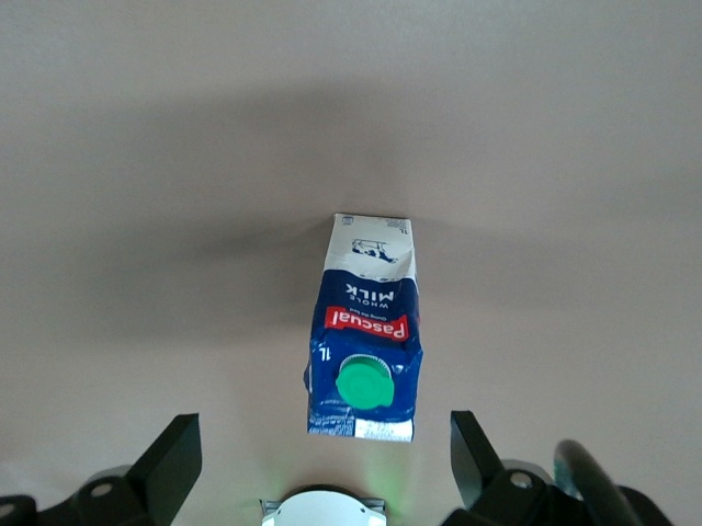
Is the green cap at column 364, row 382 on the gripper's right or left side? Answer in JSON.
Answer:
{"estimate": "right"}
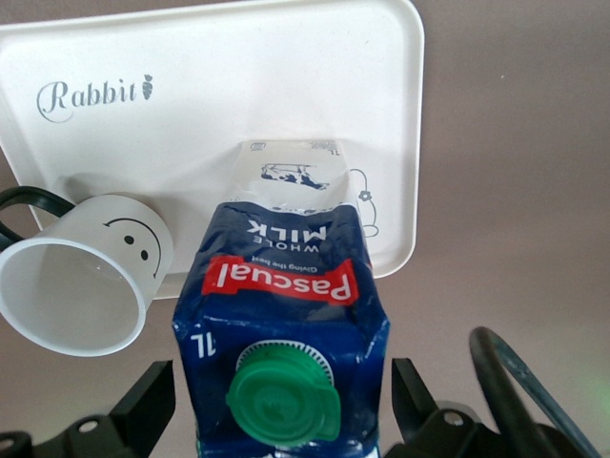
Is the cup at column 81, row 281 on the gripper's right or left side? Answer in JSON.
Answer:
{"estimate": "left"}
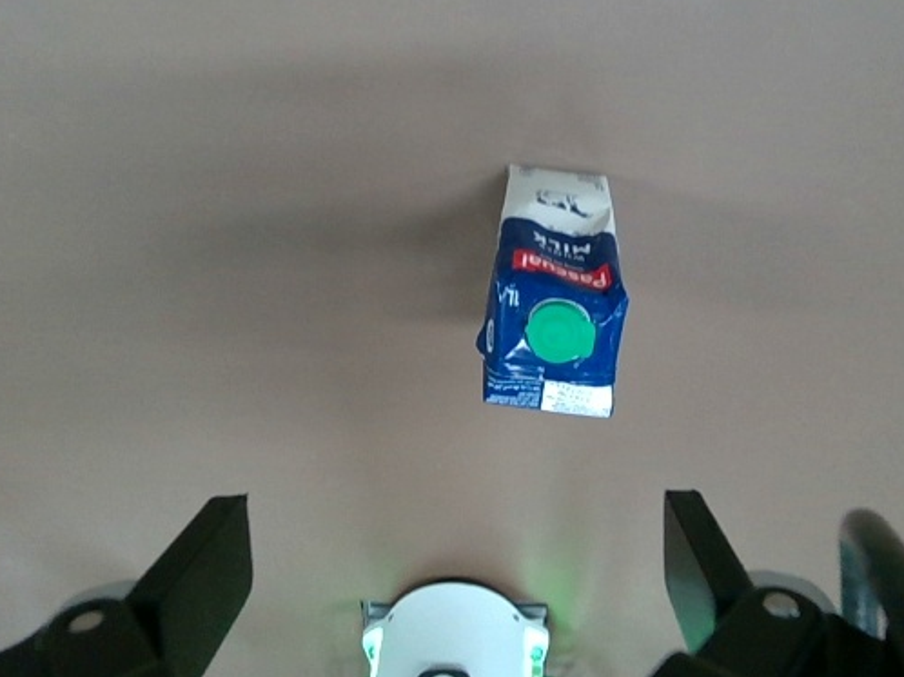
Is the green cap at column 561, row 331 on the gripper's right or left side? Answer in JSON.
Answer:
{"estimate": "right"}
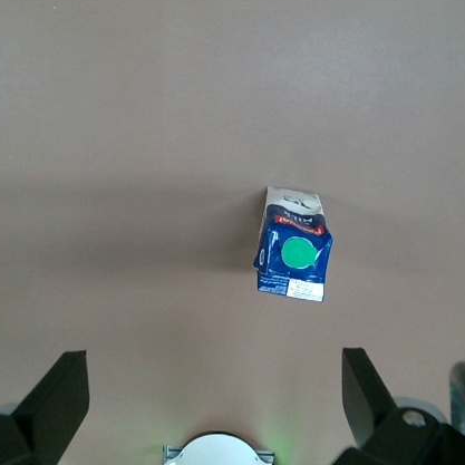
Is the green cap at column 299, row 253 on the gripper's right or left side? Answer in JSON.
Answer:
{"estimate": "right"}
